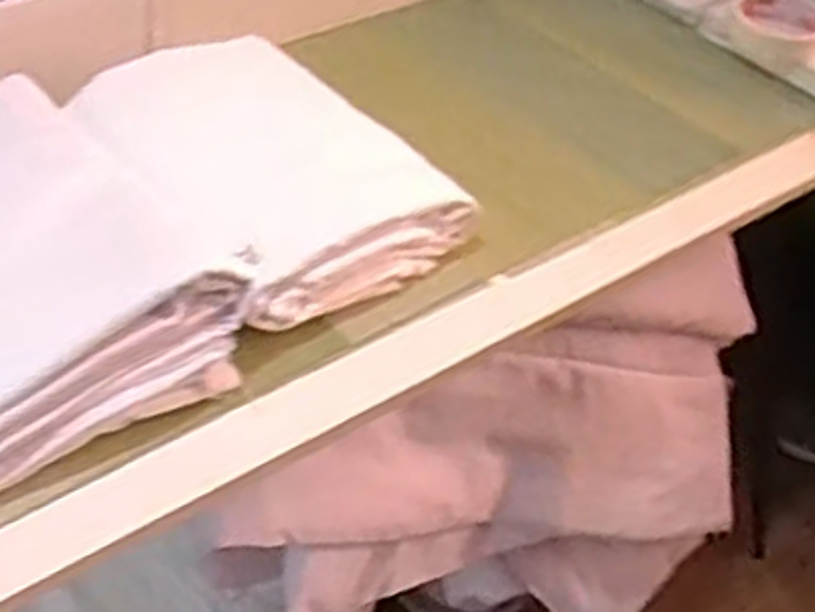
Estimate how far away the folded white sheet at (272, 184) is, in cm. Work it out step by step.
Edges: (171, 48), (380, 296)
True size ≈ 23.6 cm
Size in pixels = sqrt((380 - 171)^2 + (296 - 48)^2) = 324 px
Focal length ≈ 1150 px
Distance from the camera = focal length * true size / size in pixels = 1150 * 23.6 / 324 = 83.8 cm
